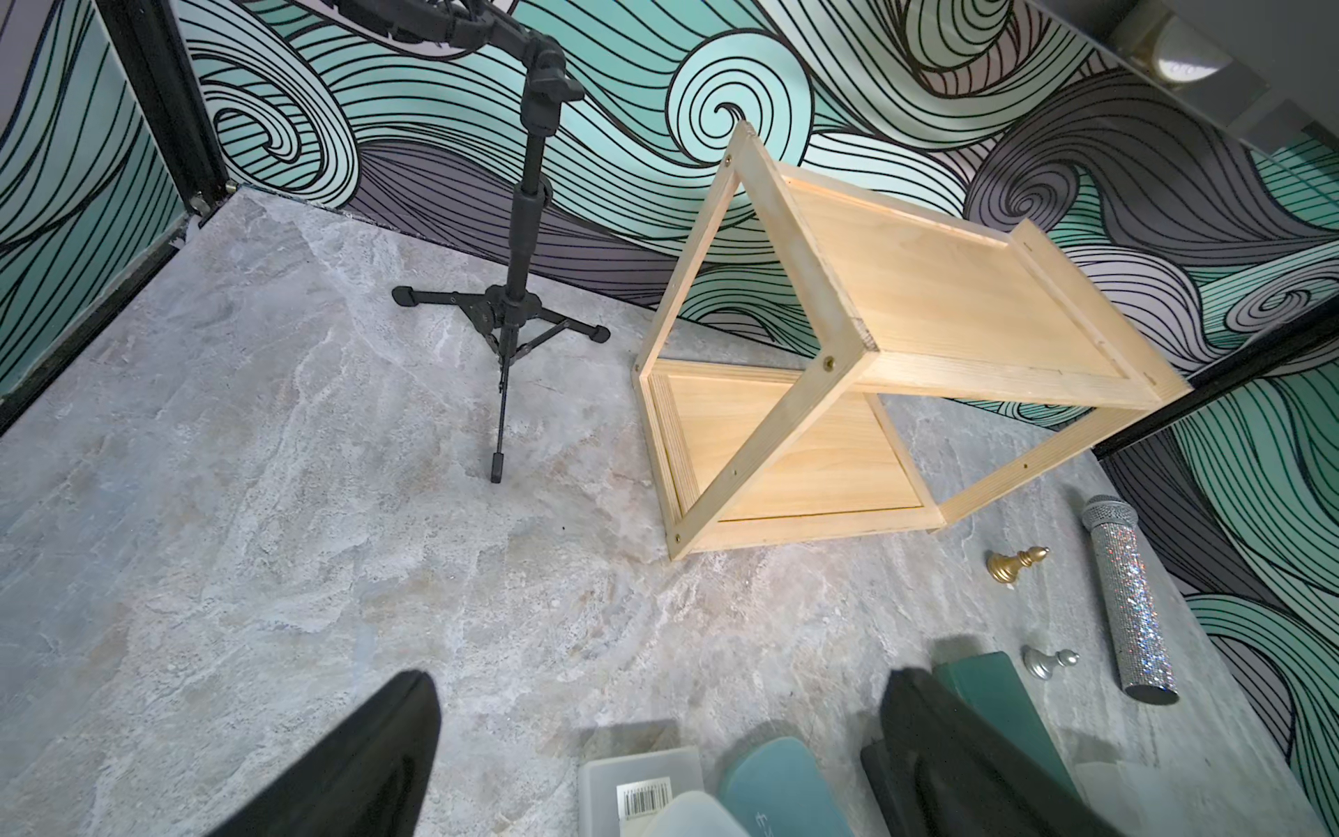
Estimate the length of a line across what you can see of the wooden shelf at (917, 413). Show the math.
Real size ~ 35.9 cm
Edges: (653, 321), (1061, 464)
Size in pixels = sqrt((1061 - 653)**2 + (464 - 321)**2) = 432 px
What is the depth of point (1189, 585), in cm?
64.6
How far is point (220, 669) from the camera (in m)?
0.246
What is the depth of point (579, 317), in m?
0.479
